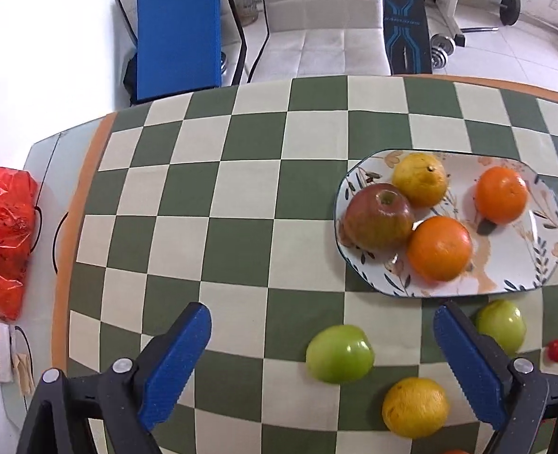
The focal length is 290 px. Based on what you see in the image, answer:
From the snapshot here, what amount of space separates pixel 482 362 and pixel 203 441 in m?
0.322

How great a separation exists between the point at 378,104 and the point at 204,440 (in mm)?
466

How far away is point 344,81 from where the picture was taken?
0.361 metres

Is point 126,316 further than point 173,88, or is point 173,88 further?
point 173,88

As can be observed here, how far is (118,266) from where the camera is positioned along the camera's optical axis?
348 mm

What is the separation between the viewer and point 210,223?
1.101ft

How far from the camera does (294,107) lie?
1.189ft

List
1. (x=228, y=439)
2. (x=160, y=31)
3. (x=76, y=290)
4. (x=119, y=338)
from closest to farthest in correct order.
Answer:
(x=228, y=439)
(x=119, y=338)
(x=76, y=290)
(x=160, y=31)

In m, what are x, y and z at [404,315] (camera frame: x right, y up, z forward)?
(0.123, -0.090, 0.261)

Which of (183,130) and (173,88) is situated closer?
(183,130)

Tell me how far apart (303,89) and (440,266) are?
0.291 m

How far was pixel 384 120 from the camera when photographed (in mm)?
331

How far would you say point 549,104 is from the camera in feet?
0.932

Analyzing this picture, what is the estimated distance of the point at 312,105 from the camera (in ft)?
1.173

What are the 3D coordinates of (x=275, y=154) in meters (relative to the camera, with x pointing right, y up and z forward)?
(-0.006, 0.087, 0.346)

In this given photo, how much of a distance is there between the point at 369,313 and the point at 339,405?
0.335 ft

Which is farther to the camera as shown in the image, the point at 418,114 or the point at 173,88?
the point at 173,88

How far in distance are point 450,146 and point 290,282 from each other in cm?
25.2

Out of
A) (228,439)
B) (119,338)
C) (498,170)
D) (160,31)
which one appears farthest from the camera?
(160,31)

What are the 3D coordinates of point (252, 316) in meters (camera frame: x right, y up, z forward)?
(-0.029, -0.093, 0.293)

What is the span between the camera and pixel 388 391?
219mm

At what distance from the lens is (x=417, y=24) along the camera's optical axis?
1.084 meters

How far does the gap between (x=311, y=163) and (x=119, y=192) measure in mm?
283
